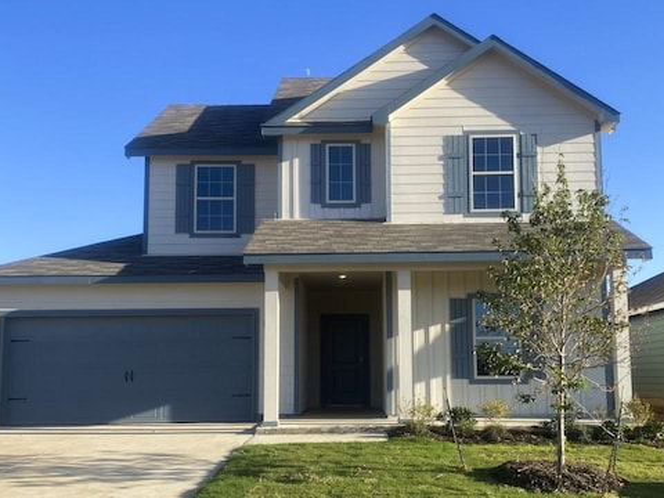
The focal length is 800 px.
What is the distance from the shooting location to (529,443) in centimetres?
1141

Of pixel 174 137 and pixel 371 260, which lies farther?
pixel 174 137

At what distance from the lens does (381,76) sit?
15566 millimetres

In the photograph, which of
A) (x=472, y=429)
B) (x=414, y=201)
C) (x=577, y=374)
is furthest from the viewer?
(x=414, y=201)

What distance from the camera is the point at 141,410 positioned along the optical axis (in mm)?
14941

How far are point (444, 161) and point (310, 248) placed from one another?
311cm

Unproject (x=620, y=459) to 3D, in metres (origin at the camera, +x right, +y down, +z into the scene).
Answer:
(3.71, 2.71, 10.26)

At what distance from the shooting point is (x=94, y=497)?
8.50m

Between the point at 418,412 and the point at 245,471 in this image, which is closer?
the point at 245,471

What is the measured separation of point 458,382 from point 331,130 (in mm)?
5211

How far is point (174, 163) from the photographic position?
653 inches

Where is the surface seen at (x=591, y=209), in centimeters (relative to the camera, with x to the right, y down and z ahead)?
(304, -46, 936)

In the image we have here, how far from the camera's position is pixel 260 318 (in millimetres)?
14957

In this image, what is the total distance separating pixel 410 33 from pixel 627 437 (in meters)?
8.37

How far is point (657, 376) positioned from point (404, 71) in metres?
11.0

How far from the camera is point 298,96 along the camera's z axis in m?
17.9

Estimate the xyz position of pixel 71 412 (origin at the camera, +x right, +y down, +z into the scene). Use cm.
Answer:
(-484, 304, 1495)

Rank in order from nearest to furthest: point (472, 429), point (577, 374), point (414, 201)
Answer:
point (577, 374), point (472, 429), point (414, 201)

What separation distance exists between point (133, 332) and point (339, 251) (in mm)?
4548

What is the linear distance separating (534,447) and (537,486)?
2.56 m

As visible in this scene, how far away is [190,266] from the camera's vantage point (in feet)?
50.6

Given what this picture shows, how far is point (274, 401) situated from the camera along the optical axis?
1294 centimetres

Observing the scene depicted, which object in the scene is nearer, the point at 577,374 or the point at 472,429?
the point at 577,374
